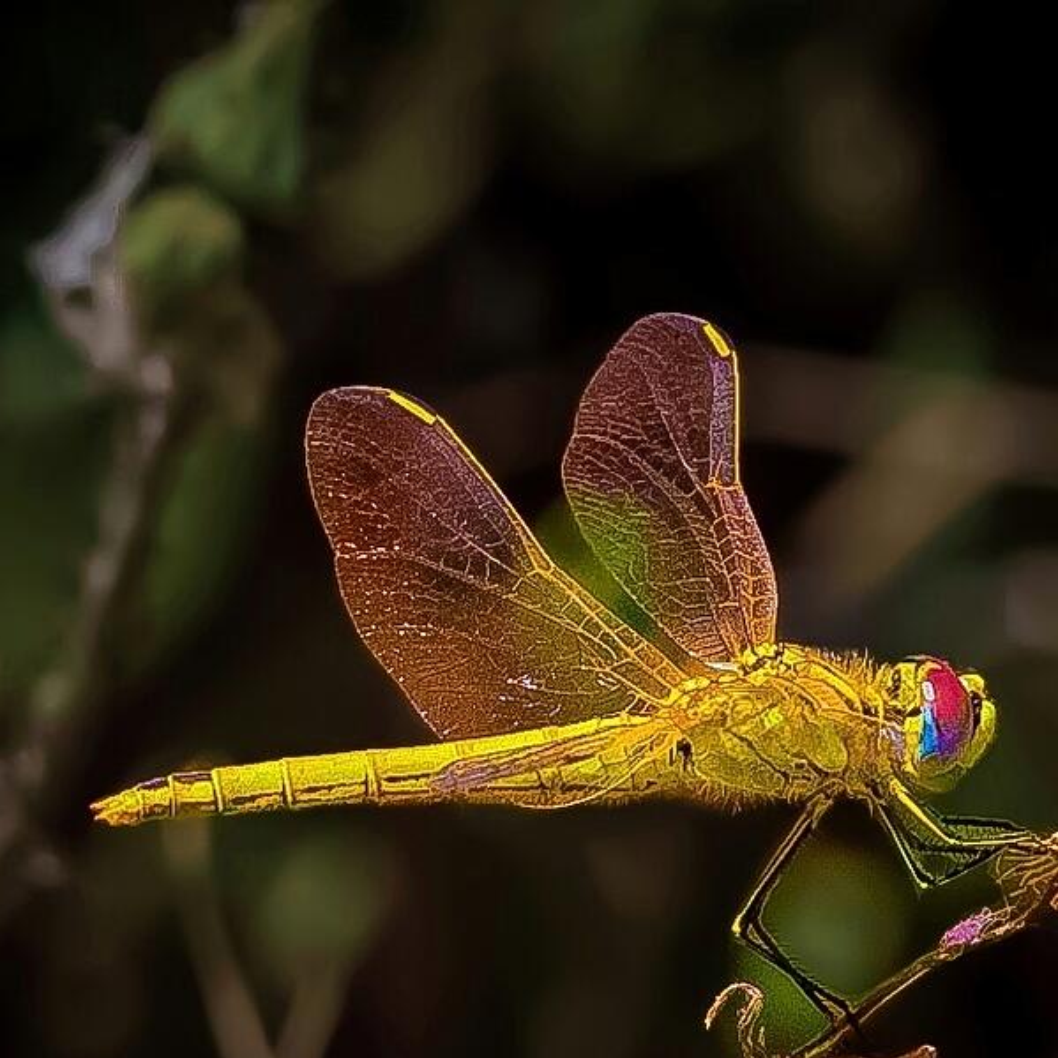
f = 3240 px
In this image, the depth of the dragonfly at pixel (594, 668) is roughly 5.9 inches.
